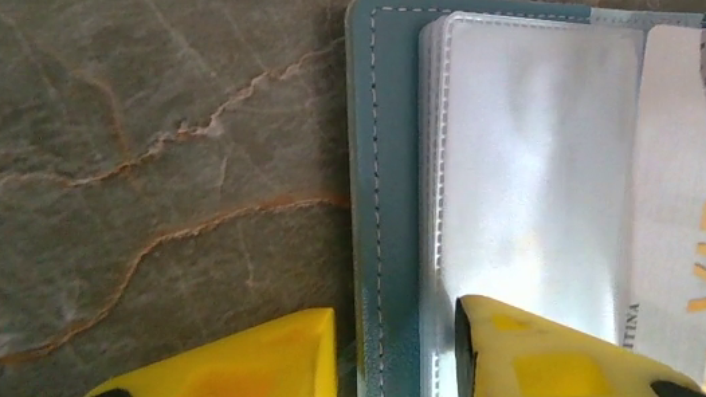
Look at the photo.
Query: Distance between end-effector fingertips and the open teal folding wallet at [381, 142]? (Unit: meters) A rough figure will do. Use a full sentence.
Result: Right now, the open teal folding wallet at [381, 142] is 0.03 m from the gripper tips.
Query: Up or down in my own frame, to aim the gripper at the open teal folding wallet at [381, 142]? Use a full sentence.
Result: In the gripper's own frame, the vertical direction toward the open teal folding wallet at [381, 142] is up.
